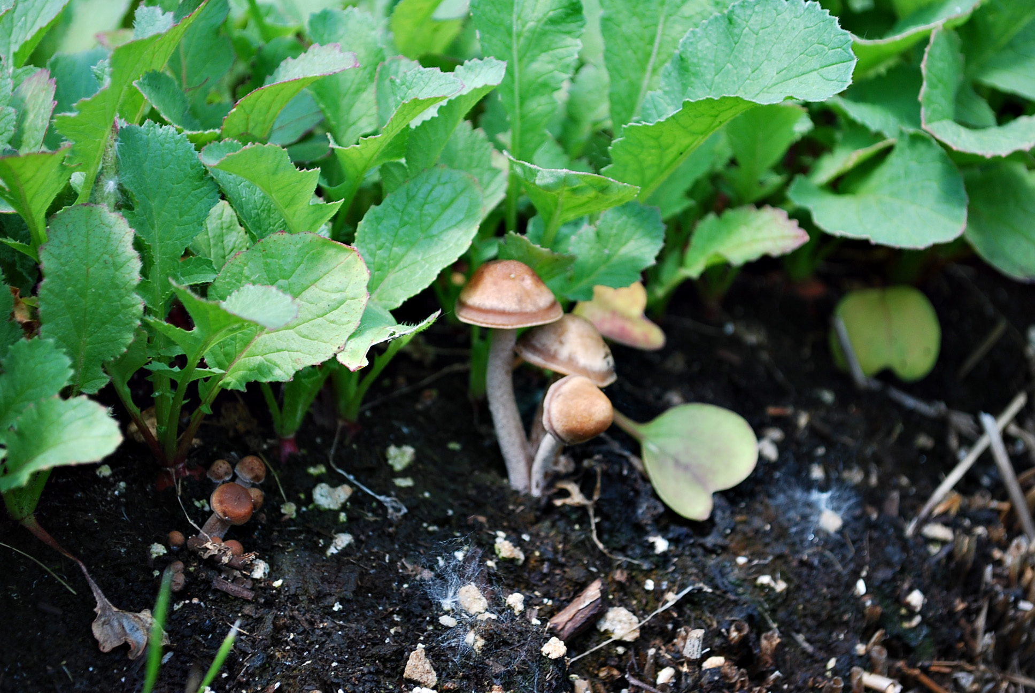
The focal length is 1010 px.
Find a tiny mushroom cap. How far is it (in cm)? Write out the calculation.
Pixel: (507, 297)
Endpoints: (460, 294), (560, 305)
Size in the image = √((560 - 460)² + (305 - 294)²) = 101 px
True size ≈ 1.5 cm
Distance from the camera = focal length × true size / size in the image = 1010 × 1.5 / 101 = 15.0 cm
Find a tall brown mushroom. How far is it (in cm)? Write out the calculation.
Pixel: (506, 316)
Endpoints: (504, 260), (512, 486)
Size in the image = √((512 - 504)² + (486 - 260)²) = 226 px
True size ≈ 3.4 cm
Distance from the camera = focal length × true size / size in the image = 1010 × 3.4 / 226 = 15.2 cm
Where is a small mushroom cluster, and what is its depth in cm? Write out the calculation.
Pixel: (543, 349)
Endpoints: (506, 260), (541, 492)
Size in the image = √((541 - 506)² + (492 - 260)²) = 235 px
True size ≈ 3.7 cm
Distance from the camera = focal length × true size / size in the image = 1010 × 3.7 / 235 = 15.9 cm
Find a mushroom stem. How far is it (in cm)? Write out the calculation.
Pixel: (506, 408)
Endpoints: (496, 330), (518, 489)
Size in the image = √((518 - 496)² + (489 - 330)²) = 161 px
True size ≈ 2.7 cm
Distance from the camera = focal length × true size / size in the image = 1010 × 2.7 / 161 = 16.9 cm
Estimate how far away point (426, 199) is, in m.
0.151
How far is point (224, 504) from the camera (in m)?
0.143
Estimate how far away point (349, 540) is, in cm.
15.5
